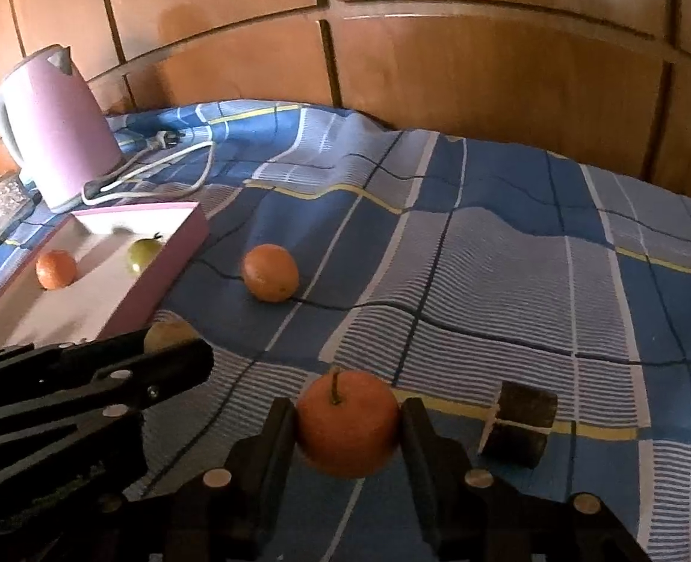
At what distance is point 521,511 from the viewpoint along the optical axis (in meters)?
0.060

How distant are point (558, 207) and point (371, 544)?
0.284 meters

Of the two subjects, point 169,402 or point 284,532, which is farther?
point 169,402

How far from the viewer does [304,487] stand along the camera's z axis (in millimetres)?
142

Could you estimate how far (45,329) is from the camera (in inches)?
9.07

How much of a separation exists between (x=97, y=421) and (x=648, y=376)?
0.801ft

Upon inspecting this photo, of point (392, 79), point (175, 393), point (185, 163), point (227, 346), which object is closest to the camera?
point (175, 393)

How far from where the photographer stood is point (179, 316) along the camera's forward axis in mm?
215

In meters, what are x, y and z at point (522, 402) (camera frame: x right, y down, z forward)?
(0.071, 0.047, 0.130)

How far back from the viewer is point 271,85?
17.26 inches

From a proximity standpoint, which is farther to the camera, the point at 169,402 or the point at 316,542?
the point at 169,402

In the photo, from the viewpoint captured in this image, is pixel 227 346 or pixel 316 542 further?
pixel 227 346

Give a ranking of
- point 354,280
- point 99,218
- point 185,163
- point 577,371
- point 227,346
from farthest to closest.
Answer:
point 185,163
point 99,218
point 354,280
point 227,346
point 577,371

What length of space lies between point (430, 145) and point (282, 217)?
0.169m

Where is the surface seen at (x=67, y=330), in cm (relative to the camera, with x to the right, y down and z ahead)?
(-21.4, 3.4, 22.5)

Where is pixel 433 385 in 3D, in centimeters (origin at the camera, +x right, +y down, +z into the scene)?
(4.4, 5.1, 17.5)

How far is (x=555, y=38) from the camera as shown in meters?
0.279

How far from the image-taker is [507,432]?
0.410 feet

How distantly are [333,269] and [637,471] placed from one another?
21.6cm

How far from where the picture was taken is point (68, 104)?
14.02 inches

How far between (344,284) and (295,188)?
0.449ft

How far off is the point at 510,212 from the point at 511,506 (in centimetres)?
24.9

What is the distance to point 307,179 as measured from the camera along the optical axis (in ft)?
1.113
